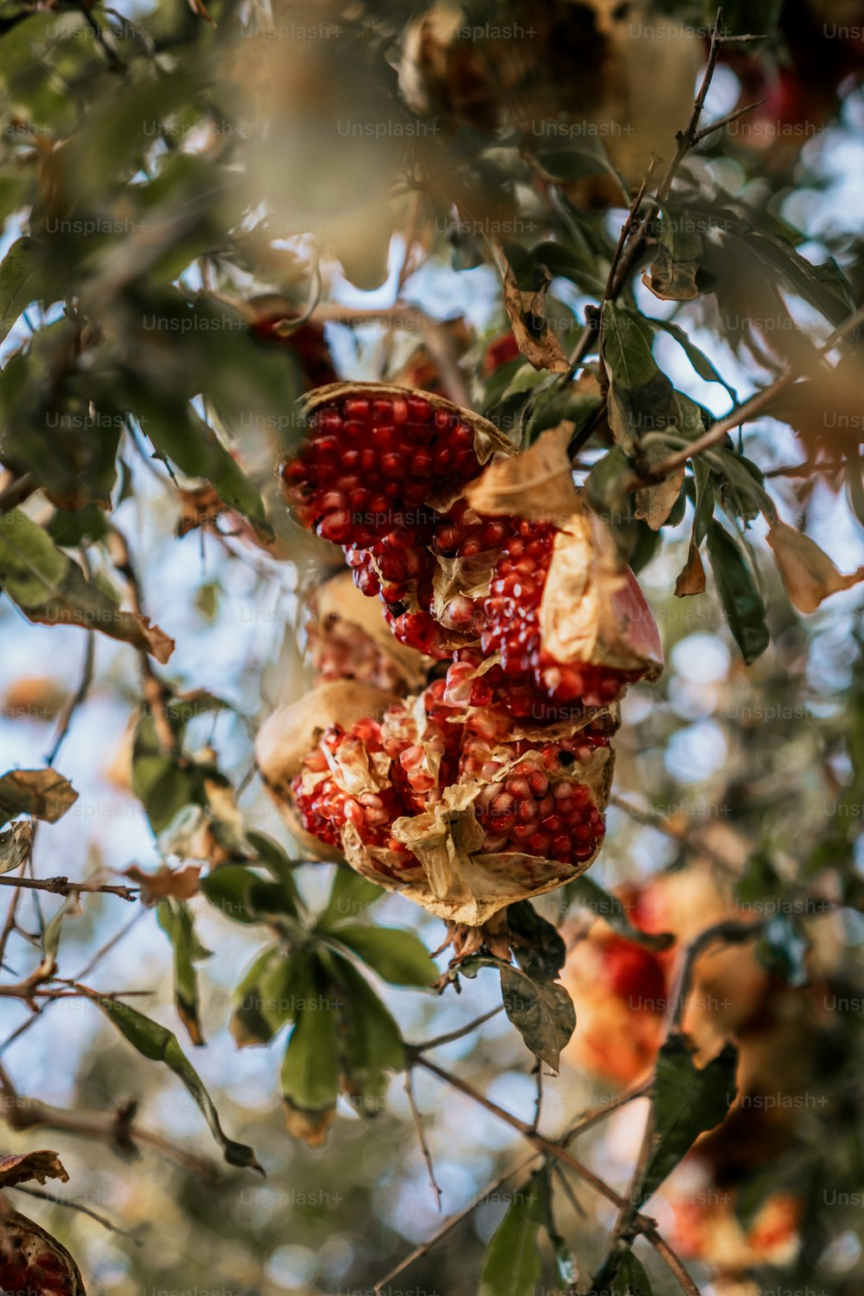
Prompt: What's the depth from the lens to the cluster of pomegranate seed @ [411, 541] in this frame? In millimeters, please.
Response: 402 millimeters

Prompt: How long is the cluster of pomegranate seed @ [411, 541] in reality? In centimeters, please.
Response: 9.0 centimeters

